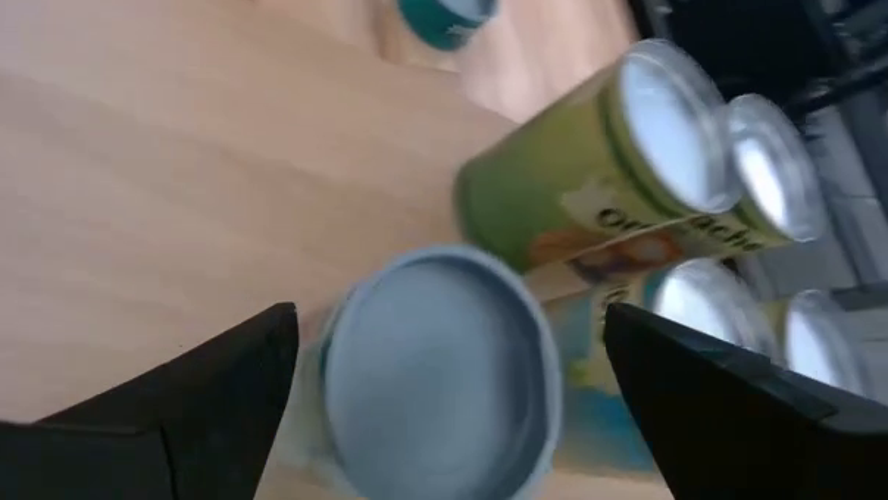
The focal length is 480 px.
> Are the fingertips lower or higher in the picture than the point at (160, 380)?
higher
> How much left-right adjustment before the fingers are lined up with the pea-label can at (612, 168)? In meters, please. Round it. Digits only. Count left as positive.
-0.06
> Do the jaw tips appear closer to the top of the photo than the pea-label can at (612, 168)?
no
